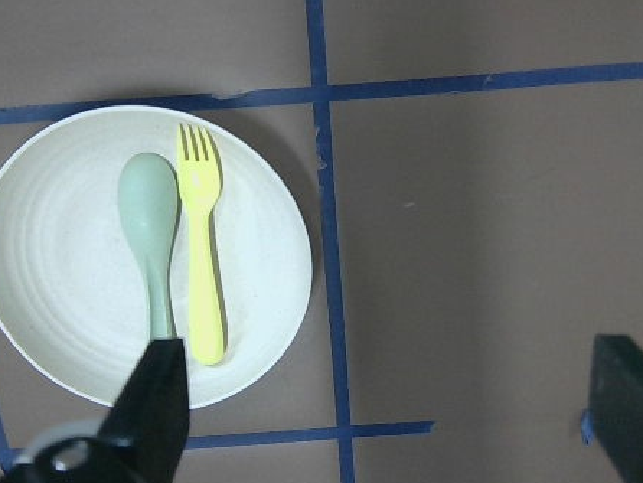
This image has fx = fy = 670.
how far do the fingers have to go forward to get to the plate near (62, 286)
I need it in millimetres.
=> 260 millimetres
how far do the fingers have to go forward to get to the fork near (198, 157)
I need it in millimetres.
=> 248 millimetres
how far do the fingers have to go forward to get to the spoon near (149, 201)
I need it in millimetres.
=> 243 millimetres
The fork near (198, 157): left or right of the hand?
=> left
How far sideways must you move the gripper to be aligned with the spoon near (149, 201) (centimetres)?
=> 13.1 centimetres to the left
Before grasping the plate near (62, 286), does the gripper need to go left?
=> yes
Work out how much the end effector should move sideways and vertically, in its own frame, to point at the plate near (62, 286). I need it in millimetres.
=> 196 millimetres to the left / 79 millimetres down
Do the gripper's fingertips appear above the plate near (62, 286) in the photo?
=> no
